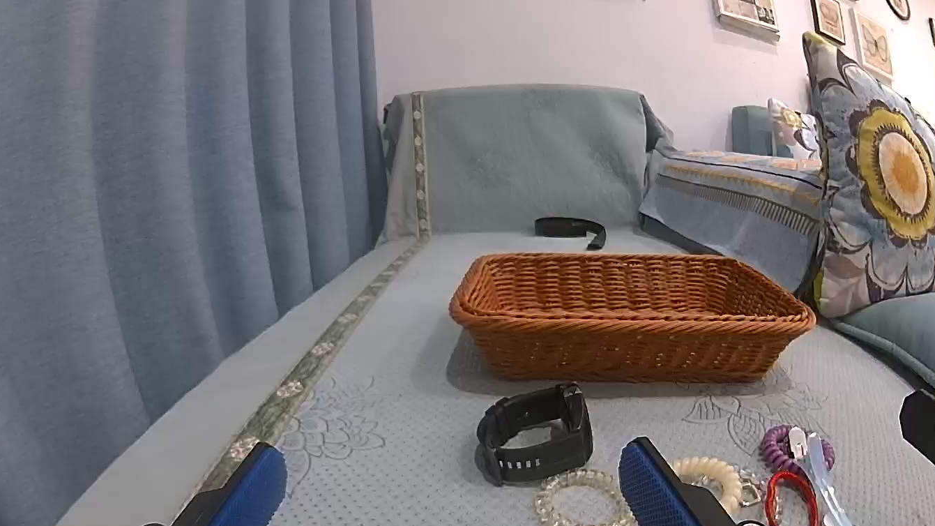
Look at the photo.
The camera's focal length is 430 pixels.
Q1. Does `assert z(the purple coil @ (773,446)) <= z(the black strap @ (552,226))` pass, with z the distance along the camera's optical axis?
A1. Yes.

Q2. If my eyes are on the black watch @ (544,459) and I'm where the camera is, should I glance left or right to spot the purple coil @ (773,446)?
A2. Right.

